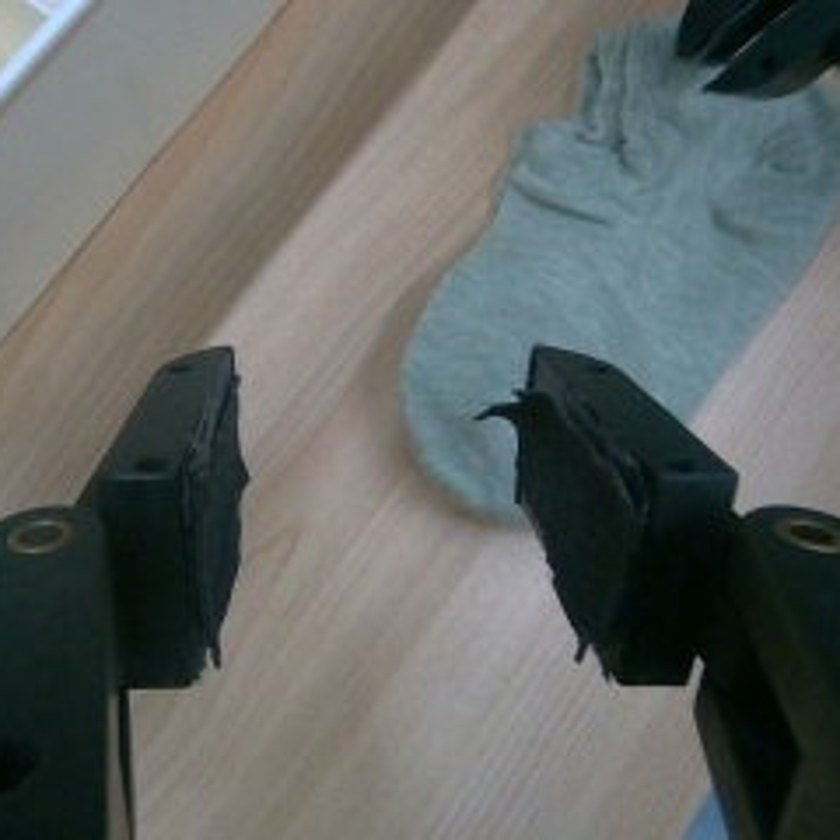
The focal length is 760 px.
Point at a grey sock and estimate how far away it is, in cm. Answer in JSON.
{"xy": [635, 260], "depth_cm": 20.3}
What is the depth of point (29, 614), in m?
0.064
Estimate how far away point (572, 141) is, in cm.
20.1
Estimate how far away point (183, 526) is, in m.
0.080
